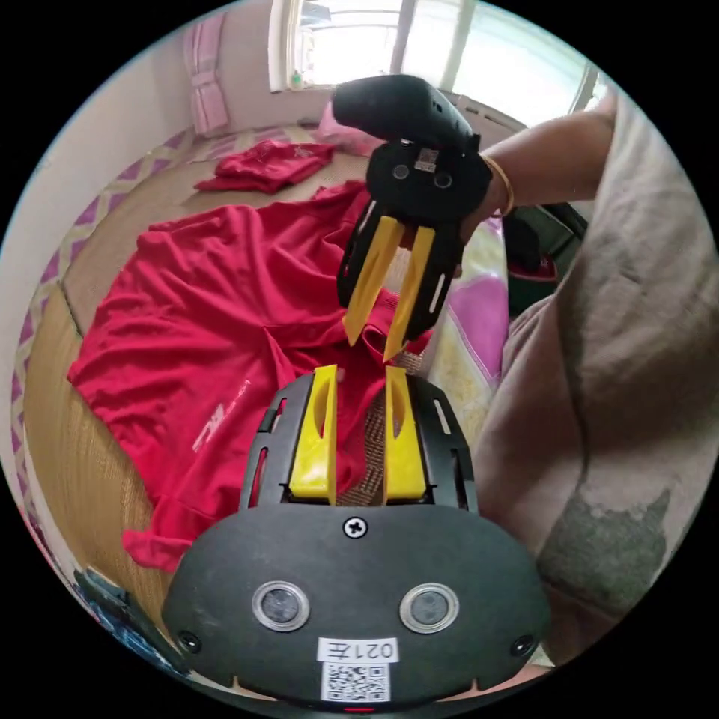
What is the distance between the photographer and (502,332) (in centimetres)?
35.6

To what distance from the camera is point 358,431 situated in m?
0.27

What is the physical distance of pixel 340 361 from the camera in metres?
0.30

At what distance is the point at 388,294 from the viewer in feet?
1.06

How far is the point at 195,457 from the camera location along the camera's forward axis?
0.22 m

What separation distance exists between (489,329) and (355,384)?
0.886ft

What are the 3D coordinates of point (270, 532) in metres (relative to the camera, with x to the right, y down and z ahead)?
(-0.025, 0.044, 0.043)

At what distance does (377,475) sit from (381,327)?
20.2 centimetres

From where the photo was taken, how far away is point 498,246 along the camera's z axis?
17.75 inches

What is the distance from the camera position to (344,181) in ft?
1.43

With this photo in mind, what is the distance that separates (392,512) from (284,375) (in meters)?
0.26

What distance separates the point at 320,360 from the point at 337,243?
239mm

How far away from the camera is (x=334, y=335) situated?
302 mm

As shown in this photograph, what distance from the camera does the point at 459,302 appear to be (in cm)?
35.9

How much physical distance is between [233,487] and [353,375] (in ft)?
0.73

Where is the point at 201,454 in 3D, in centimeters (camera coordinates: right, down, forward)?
(-21.9, 11.8, 22.0)

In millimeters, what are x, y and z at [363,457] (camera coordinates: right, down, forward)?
(0, 114, 256)
